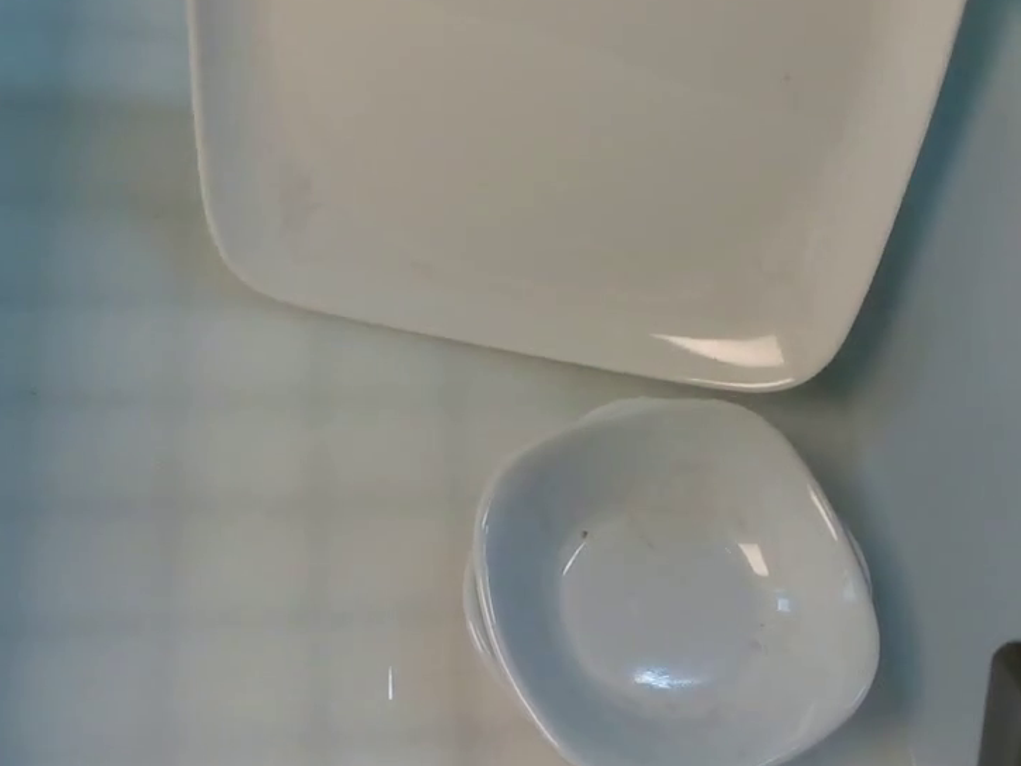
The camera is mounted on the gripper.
Measure the width of the dish at (673, 593) from the image.
Answer:
126 mm
Say the depth of the dish at (673, 593).
Answer:
443 mm, roughly.
